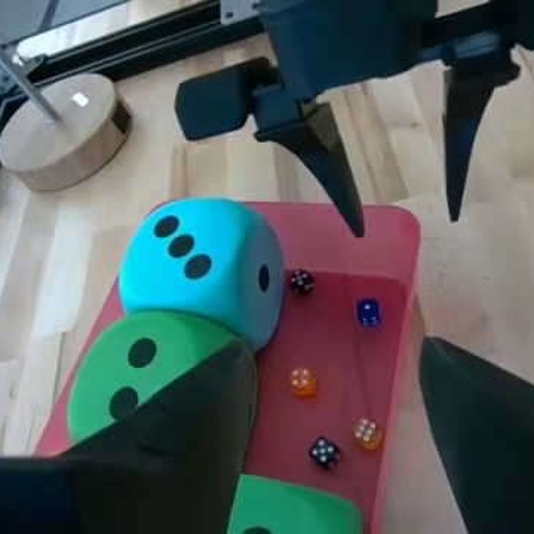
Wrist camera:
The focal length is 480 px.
[request] Set the gripper width for the teal die at (200, 267): how wide is it? Reply in plain English.
[reply] The teal die at (200, 267) is roughly 100 mm across.
[request] The tiny purple die at (370, 309) is how far from the camera? Reply in plain English.
[reply] In camera coordinates, the tiny purple die at (370, 309) has a depth of 314 mm.
